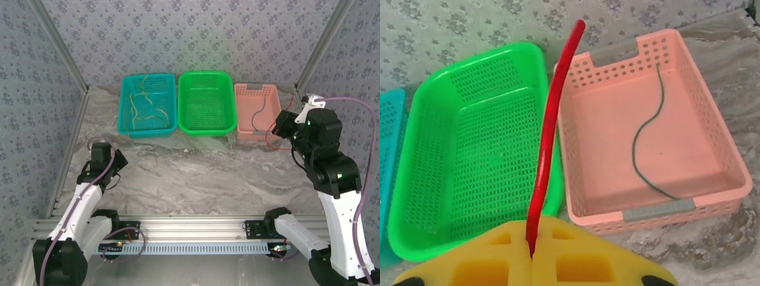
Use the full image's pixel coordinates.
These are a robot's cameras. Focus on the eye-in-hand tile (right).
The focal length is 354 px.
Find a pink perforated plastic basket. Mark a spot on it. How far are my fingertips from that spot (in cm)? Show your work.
Where the fingertips would meet: at (531, 237), depth ≈ 9.3 cm
Pink perforated plastic basket: at (607, 139), depth ≈ 57.5 cm
Forward = object depth − fingertip depth = 57.5 − 9.3 = 48.2 cm
Right of the fingertips ≈ 13.0 cm
Down from the fingertips ≈ 2.3 cm
Total distance = √(forward² + right² + down²) = √(48.2² + 13.0² + 2.3²) = 50.0 cm
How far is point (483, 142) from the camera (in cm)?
67.1
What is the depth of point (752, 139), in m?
0.493
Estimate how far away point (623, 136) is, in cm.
56.8
